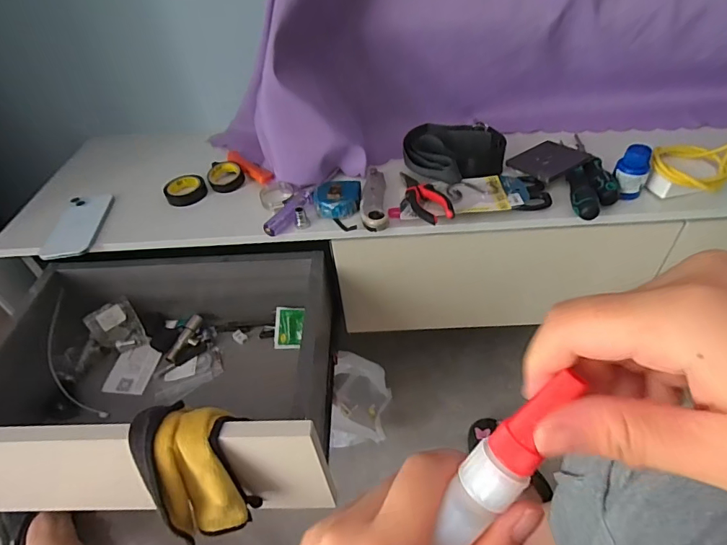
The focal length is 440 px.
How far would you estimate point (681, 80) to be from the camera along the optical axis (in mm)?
728

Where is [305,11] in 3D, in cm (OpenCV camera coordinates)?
(-7.4, -33.5, 56.3)

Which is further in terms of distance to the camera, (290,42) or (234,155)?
(234,155)

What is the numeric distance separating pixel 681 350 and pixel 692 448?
0.029 m

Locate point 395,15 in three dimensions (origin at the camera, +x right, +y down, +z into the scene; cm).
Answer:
(4.7, -37.9, 64.7)

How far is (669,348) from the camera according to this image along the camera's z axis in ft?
0.391

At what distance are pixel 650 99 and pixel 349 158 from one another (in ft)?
1.748

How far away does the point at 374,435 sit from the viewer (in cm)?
84.6

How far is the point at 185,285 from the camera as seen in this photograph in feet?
2.543

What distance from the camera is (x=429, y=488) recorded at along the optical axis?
0.167 m

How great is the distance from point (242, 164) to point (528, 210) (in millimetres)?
449

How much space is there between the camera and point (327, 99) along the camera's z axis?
64.6 centimetres

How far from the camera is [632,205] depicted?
25.55 inches

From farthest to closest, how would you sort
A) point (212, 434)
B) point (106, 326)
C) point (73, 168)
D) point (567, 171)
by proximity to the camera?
point (73, 168)
point (106, 326)
point (567, 171)
point (212, 434)

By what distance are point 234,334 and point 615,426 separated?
26.92 inches

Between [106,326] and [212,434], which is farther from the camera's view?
[106,326]

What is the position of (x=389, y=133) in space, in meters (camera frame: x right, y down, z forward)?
(0.044, -0.239, 0.751)

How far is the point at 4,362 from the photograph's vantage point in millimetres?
587

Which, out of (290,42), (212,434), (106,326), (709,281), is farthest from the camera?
(106,326)

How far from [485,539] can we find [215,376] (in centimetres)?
60.6

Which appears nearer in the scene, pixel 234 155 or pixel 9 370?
pixel 9 370

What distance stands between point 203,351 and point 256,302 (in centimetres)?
13.6

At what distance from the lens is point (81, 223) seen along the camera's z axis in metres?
0.672
